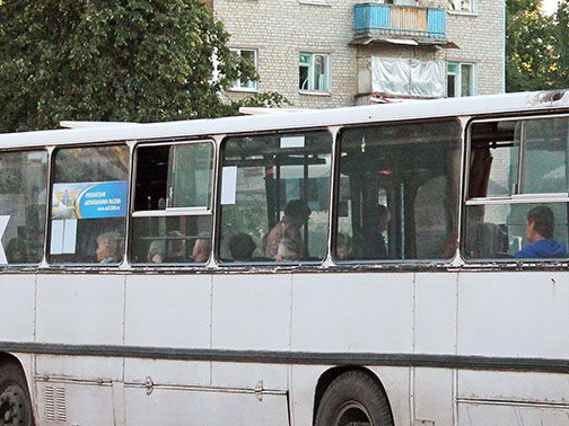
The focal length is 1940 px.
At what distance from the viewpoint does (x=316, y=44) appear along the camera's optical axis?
61489mm

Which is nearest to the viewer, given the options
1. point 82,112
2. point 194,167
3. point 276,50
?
point 194,167

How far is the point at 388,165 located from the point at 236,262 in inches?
77.1

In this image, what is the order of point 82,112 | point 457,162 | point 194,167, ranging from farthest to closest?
1. point 82,112
2. point 194,167
3. point 457,162

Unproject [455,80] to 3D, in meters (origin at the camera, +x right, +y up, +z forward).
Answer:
(5.68, 4.41, 64.19)

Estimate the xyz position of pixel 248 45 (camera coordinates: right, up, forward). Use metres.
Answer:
(-1.10, 5.19, 60.04)

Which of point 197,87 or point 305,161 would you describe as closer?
point 305,161

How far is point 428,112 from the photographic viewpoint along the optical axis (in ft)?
46.8

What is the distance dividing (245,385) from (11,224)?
386cm

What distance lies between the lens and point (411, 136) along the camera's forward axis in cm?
1437

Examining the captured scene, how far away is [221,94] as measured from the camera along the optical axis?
1755 inches

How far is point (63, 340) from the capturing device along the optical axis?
17715 millimetres

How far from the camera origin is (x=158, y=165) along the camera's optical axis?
55.2ft

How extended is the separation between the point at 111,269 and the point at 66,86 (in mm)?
21796

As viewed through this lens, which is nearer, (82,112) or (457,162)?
(457,162)

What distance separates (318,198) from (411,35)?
47.4 metres

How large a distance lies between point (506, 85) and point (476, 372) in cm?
5507

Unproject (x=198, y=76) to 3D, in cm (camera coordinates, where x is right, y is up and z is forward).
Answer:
(-173, 276, 3904)

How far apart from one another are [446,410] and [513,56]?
55443 mm

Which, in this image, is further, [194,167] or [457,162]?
[194,167]

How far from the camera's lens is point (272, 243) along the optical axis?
51.1 feet

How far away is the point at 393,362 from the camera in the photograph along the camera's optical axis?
1433 cm

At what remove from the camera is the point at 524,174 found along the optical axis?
530 inches
